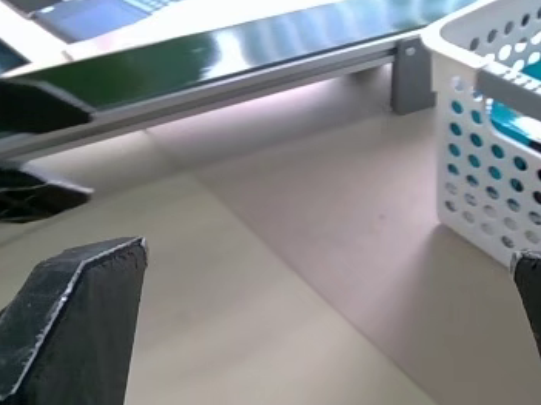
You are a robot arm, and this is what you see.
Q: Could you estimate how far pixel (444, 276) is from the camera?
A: approximately 37.0 cm
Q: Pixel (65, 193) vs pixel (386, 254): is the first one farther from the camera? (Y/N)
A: N
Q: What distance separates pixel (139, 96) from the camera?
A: approximately 41.5 cm
